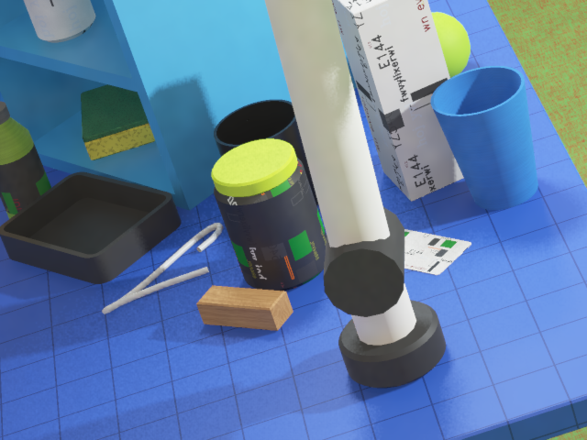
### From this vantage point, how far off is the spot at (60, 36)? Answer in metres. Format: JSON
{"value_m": 2.38}

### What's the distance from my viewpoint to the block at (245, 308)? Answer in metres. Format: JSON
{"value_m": 2.09}

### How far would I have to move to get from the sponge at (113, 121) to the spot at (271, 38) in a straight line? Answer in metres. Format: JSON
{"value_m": 0.21}

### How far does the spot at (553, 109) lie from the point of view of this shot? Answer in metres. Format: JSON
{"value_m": 3.62}

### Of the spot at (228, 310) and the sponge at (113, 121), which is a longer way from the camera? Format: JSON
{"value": "sponge at (113, 121)"}

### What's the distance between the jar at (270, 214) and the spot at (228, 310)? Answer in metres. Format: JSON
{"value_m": 0.10}

